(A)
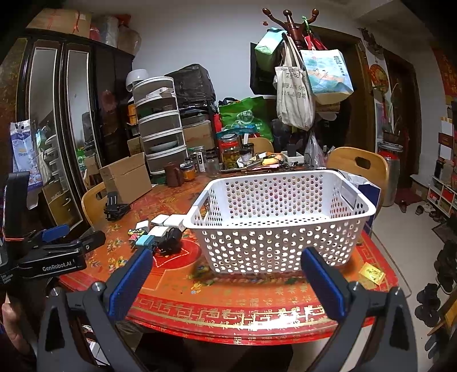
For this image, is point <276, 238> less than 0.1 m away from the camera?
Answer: No
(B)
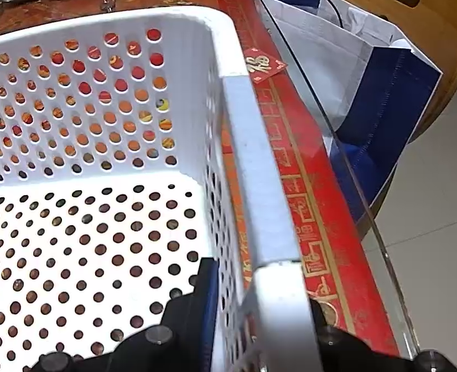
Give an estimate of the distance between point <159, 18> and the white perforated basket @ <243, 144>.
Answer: About 0.105 m
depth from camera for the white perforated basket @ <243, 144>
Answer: About 0.098 m
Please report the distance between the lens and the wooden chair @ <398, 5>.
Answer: About 0.458 m
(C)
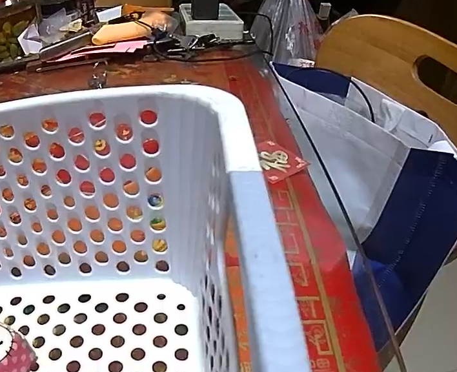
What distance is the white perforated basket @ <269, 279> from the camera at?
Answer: About 0.088 m
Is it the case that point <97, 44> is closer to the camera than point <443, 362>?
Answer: Yes
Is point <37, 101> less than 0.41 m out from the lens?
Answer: Yes
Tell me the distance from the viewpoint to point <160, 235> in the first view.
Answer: About 0.425 m
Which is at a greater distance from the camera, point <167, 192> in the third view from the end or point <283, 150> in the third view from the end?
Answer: Point <283, 150> in the third view from the end
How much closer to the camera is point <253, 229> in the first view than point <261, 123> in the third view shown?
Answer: 0.193 m
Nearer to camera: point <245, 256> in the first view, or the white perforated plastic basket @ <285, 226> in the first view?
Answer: The white perforated plastic basket @ <285, 226> in the first view
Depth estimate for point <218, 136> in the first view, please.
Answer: About 1.360 m
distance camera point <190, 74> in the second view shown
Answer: About 0.179 m
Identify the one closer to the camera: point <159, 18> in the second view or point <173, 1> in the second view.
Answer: Point <159, 18> in the second view
